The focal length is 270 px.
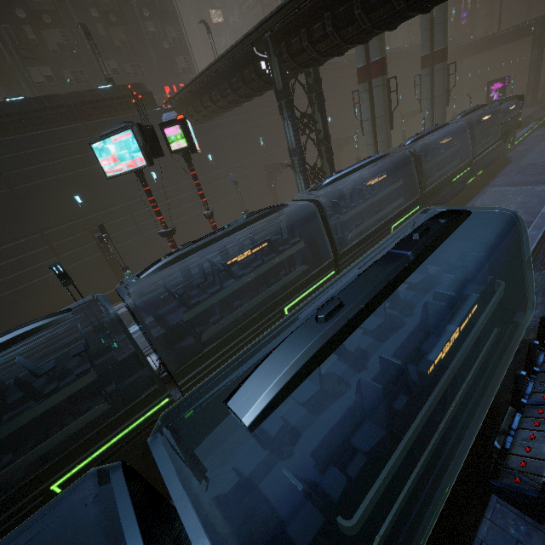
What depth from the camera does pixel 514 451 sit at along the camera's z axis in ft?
19.3

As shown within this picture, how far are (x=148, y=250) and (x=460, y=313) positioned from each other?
2455 centimetres

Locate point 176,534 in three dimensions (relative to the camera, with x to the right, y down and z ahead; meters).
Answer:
(-1.25, 3.43, 3.57)

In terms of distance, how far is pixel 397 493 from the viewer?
465cm

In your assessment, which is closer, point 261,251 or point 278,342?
point 261,251

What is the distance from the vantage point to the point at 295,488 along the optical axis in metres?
3.93

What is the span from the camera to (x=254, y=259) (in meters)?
11.7

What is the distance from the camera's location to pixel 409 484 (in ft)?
13.3

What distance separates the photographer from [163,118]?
11.7 m

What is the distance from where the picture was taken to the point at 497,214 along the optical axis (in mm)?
6172

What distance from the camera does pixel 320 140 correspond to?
1747cm

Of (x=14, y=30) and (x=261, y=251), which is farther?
(x=14, y=30)

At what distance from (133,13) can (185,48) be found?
6274mm

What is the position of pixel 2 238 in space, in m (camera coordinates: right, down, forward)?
(-18.11, -2.31, 18.25)

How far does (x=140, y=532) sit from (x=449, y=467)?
4597 mm

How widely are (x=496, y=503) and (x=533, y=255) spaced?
502 inches

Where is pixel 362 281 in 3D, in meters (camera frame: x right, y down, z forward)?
(1.44, 0.14, 4.36)

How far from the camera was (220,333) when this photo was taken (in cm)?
1086

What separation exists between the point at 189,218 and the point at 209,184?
156 inches

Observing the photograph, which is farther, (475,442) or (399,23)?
(399,23)

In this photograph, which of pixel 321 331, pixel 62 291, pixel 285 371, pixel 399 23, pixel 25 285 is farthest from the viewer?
pixel 62 291

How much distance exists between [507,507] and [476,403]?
235 centimetres

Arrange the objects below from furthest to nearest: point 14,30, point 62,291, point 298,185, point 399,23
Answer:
point 14,30
point 62,291
point 298,185
point 399,23
